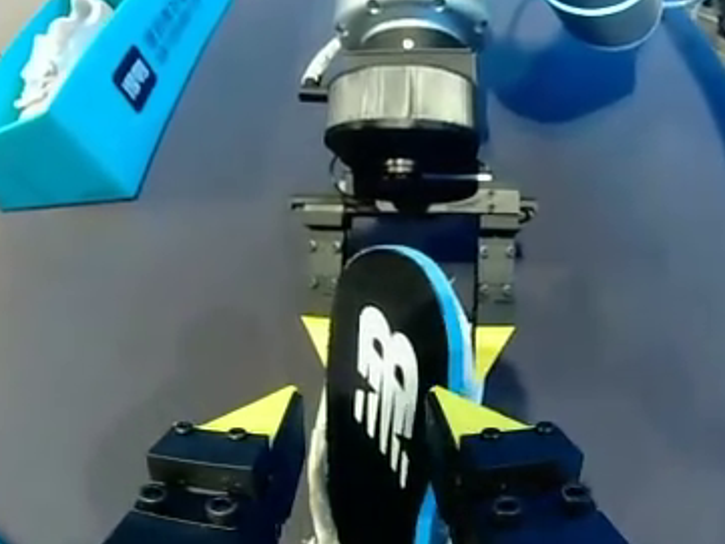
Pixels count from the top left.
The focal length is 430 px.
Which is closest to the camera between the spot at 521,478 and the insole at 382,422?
spot at 521,478
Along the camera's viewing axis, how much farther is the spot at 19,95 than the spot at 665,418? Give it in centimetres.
19.7
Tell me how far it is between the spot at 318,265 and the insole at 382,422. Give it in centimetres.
11.6
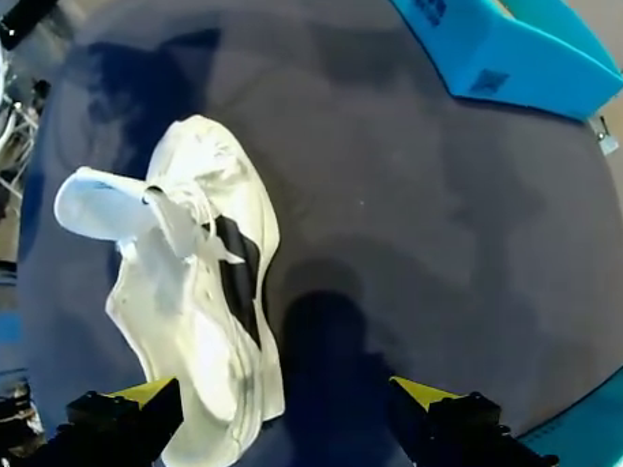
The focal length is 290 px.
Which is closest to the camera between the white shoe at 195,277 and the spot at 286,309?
white shoe at 195,277
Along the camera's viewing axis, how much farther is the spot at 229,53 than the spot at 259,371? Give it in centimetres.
13.9
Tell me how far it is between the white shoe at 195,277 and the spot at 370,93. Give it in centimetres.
26.9
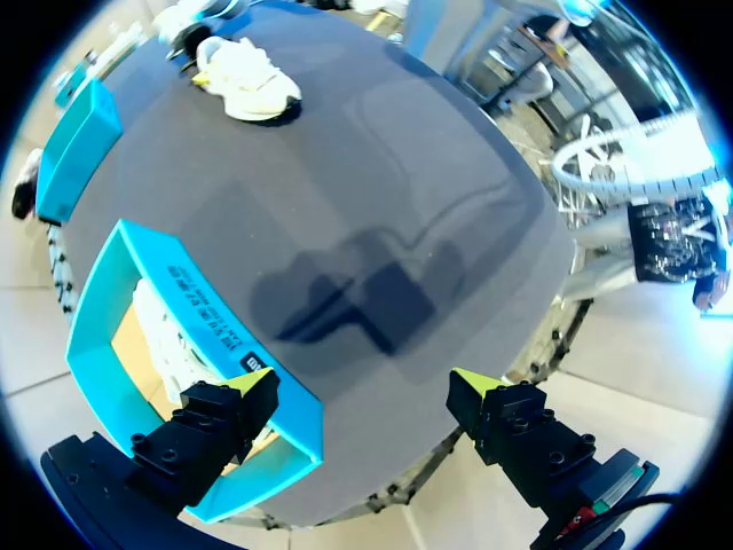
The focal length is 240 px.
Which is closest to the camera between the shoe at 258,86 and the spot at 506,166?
shoe at 258,86
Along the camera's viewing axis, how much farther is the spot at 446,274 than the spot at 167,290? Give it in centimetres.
17.8
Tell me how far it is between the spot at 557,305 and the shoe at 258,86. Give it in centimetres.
201.8
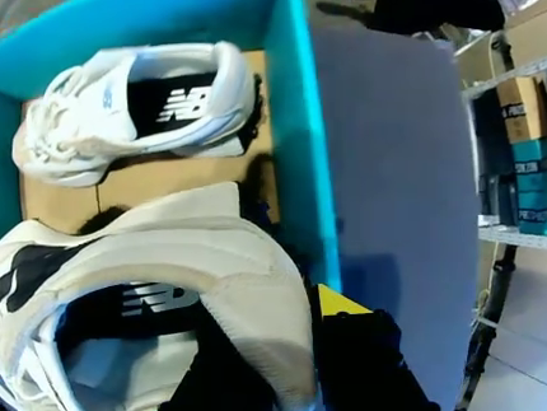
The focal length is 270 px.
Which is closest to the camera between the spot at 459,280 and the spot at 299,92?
spot at 299,92
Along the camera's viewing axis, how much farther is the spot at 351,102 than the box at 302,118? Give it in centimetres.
13.5
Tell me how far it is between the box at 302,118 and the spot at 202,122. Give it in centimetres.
7.2
